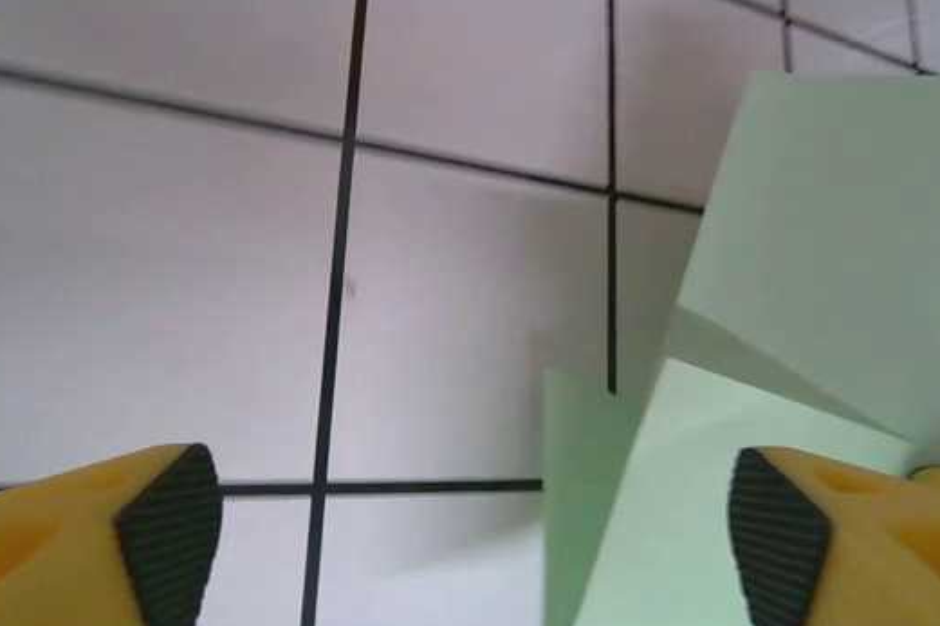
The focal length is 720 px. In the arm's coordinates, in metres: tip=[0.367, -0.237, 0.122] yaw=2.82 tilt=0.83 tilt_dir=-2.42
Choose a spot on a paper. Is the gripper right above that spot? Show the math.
Paper: pixel (666, 583)
Where the gripper would land: (268, 432)
Error right in the image ≈ 0.080 m
Error up in the image ≈ -0.034 m
Image right, in the arm's axes = (cos(yaw), sin(yaw)) = (cos(2.82), sin(2.82)) = (-0.949, 0.316)
Image up, in the arm's axes = (-sin(yaw), cos(yaw)) = (-0.316, -0.949)
Move = error right * image right + error up * image up = 0.080 * (-0.949, 0.316) + (-0.034) * (-0.316, -0.949) = (-0.065, 0.058) m
Goal = tip + move = (0.367, -0.237) + (-0.065, 0.058) = (0.302, -0.179) m
Length of the move = sqrt((-0.065)^2 + 0.058^2) = 0.087 m
Lined up (within 0.02 m)? 0.087 >= 0.02, so no
